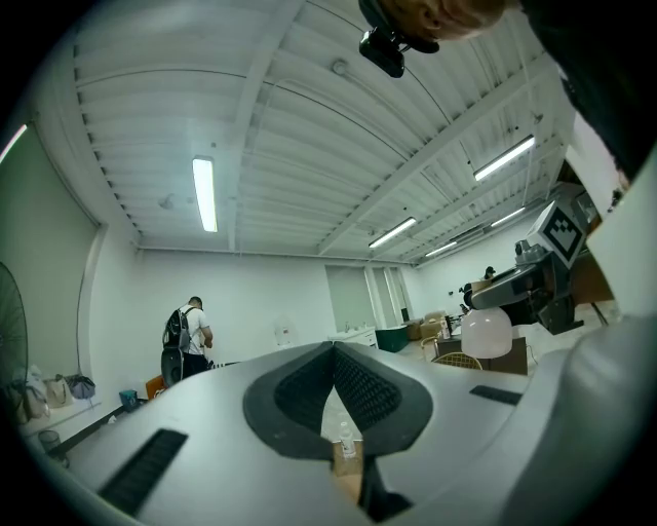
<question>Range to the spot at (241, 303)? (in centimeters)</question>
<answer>266.0 centimeters.</answer>
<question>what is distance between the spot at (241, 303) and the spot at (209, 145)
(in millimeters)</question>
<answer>2541 millimeters.</answer>
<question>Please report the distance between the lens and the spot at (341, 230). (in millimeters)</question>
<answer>3010 millimeters.</answer>
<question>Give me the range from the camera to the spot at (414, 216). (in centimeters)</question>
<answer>320.6 centimeters.</answer>
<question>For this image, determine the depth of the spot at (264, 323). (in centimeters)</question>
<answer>274.9 centimeters.</answer>
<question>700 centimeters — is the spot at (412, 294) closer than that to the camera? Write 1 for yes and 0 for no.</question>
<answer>1</answer>
